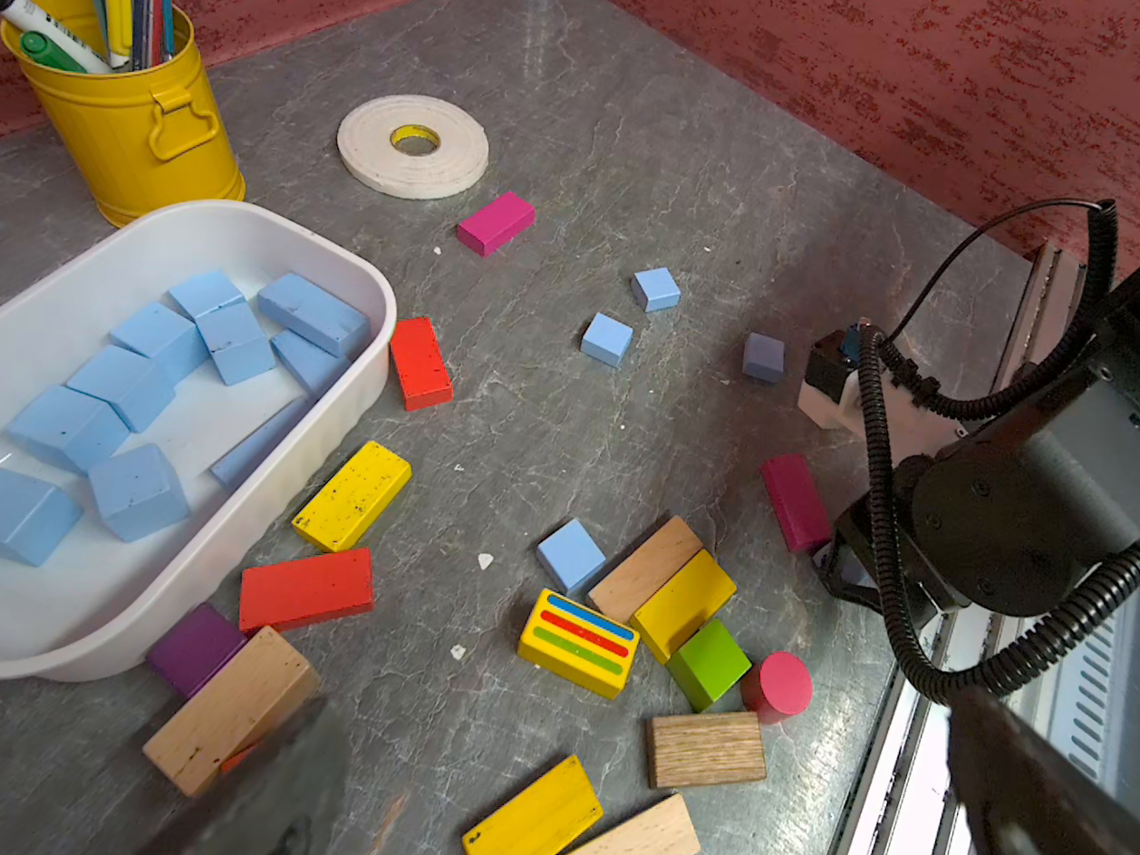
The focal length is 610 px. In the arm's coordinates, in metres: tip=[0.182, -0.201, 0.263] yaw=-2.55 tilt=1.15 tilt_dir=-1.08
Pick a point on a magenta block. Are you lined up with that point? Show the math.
Magenta block: pixel (795, 500)
Spot straight below the gripper: (537, 832)
Error right in the image ≈ 0.153 m
Error up in the image ≈ 0.172 m
Image right, in the arm's axes = (cos(yaw), sin(yaw)) = (cos(-2.55), sin(-2.55)) = (-0.830, -0.558)
Image up, in the arm's axes = (-sin(yaw), cos(yaw)) = (0.558, -0.830)
Move = error right · image right + error up · image up = 0.153 · (-0.830, -0.558) + 0.172 · (0.558, -0.830) = (-0.031, -0.228) m
Goal = tip + move = (0.182, -0.201) + (-0.031, -0.228) = (0.151, -0.429) m
Length of the move = √((-0.031)² + (-0.228)²) = 0.230 m
Lined up (within 0.02 m)? 0.230 ≥ 0.02, so no
